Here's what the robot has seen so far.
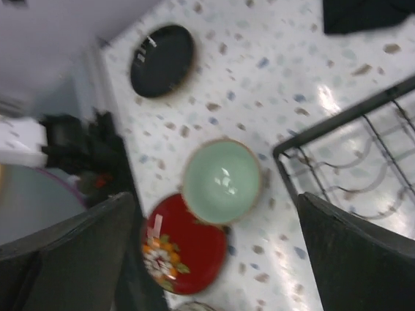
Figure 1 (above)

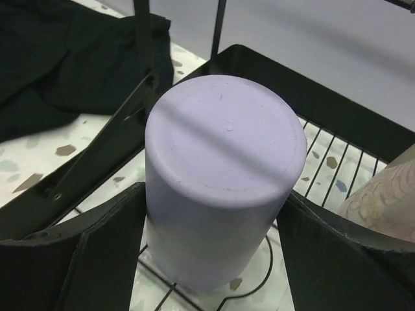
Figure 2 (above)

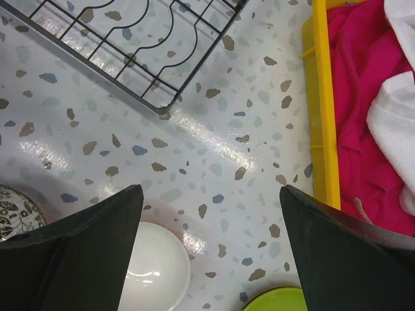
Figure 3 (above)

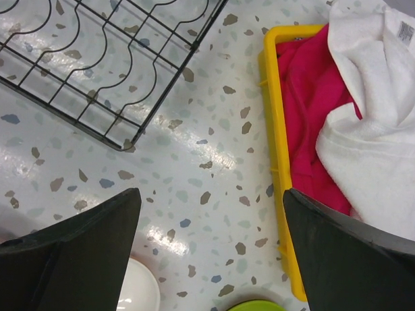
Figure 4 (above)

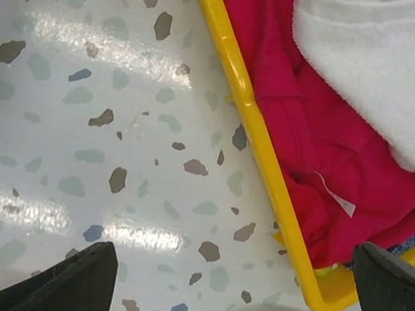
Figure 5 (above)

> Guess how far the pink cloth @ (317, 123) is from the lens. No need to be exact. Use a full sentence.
The distance between the lens and the pink cloth @ (317, 123) is 309 millimetres.
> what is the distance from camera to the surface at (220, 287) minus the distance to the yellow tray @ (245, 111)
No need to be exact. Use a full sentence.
How much farther the surface at (220, 287) is than the yellow tray @ (245, 111) from the camera: 81 millimetres.
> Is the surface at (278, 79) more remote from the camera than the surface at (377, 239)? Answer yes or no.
no
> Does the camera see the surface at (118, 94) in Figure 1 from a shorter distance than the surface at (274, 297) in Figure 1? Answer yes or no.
no
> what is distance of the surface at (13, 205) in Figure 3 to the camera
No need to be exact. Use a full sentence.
The surface at (13, 205) in Figure 3 lies at roughly 288 millimetres from the camera.
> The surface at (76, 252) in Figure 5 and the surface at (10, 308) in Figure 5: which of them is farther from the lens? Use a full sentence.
Measured from the camera, the farther of the surface at (76, 252) in Figure 5 and the surface at (10, 308) in Figure 5 is the surface at (76, 252) in Figure 5.
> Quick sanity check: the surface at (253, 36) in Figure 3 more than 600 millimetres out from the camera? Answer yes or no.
no
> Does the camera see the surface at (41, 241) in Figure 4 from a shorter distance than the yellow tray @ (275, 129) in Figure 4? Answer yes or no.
yes
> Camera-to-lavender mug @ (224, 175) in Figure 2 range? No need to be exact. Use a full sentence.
The scene depth at the lavender mug @ (224, 175) in Figure 2 is 89 millimetres.
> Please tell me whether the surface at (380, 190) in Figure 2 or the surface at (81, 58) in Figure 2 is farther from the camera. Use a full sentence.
Seen from the camera, of the surface at (380, 190) in Figure 2 and the surface at (81, 58) in Figure 2 the further one is the surface at (81, 58) in Figure 2.
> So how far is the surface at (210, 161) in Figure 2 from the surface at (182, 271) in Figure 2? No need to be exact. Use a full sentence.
Measured in 3D, the distance from the surface at (210, 161) in Figure 2 to the surface at (182, 271) in Figure 2 is 80 millimetres.
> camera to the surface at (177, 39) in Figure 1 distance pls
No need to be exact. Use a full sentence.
The surface at (177, 39) in Figure 1 lies at roughly 543 millimetres from the camera.
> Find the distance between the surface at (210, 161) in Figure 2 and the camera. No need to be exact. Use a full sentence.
The image puts the surface at (210, 161) in Figure 2 at a depth of 91 millimetres.
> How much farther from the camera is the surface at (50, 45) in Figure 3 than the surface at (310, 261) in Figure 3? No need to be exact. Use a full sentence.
Along the optical axis, the surface at (50, 45) in Figure 3 lies beyond the surface at (310, 261) in Figure 3 by 194 millimetres.
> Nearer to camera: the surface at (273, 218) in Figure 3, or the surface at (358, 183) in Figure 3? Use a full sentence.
Of the surface at (358, 183) in Figure 3 and the surface at (273, 218) in Figure 3, the one nearer the lens is the surface at (358, 183) in Figure 3.
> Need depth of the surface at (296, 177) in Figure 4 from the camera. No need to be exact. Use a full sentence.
Relative to the camera, the surface at (296, 177) in Figure 4 sits at a depth of 343 millimetres.
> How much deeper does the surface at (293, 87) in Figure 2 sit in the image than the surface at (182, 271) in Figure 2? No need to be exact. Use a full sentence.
The depth of the surface at (293, 87) in Figure 2 minus the depth of the surface at (182, 271) in Figure 2 comes out to 148 millimetres.
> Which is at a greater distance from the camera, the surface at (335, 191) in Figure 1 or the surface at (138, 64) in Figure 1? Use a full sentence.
Measured from the camera, the farther of the surface at (335, 191) in Figure 1 and the surface at (138, 64) in Figure 1 is the surface at (138, 64) in Figure 1.
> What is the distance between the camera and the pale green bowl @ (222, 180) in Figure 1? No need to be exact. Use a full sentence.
The distance from the camera to the pale green bowl @ (222, 180) in Figure 1 is 439 millimetres.
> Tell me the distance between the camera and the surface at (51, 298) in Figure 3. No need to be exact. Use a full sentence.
The depth of the surface at (51, 298) in Figure 3 is 68 millimetres.
